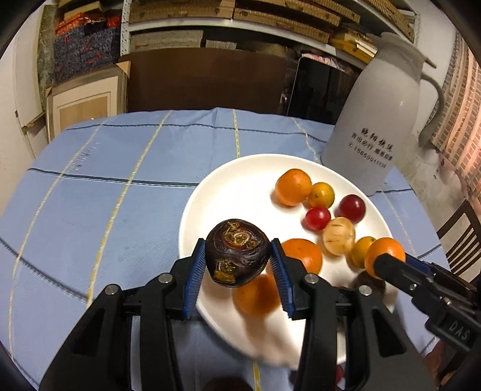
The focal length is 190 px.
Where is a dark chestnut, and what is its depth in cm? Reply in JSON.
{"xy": [237, 249], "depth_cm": 10.6}
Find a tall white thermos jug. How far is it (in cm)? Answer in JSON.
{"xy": [375, 122], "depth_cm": 20.5}
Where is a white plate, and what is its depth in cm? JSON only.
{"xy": [237, 190], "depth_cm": 22.2}
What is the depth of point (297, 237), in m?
0.20
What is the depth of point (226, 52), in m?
0.71
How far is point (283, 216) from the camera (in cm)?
21.7
